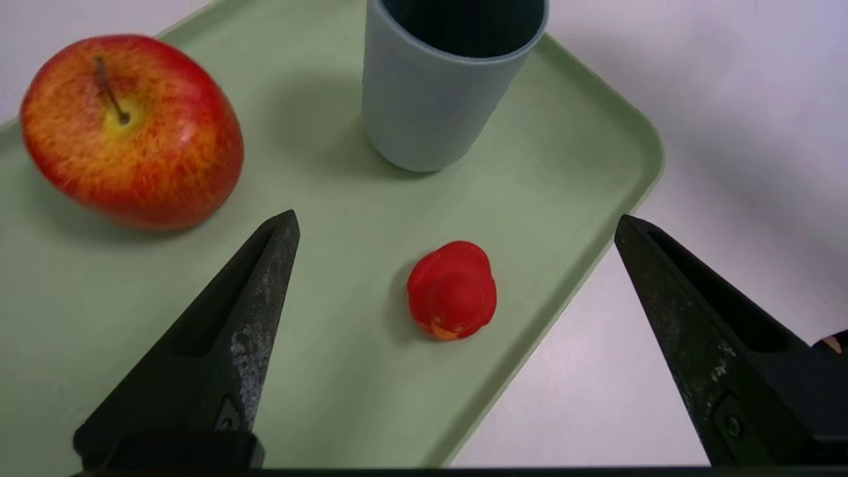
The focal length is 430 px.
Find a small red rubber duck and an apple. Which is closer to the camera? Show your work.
Small red rubber duck: at (452, 290), depth: about 19.0 cm
Apple: at (133, 133), depth: about 16.1 cm
Compare the depths: 16.1 < 19.0
Closer: apple
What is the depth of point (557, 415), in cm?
22.5
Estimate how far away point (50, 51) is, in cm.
23.8
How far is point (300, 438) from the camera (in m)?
0.199
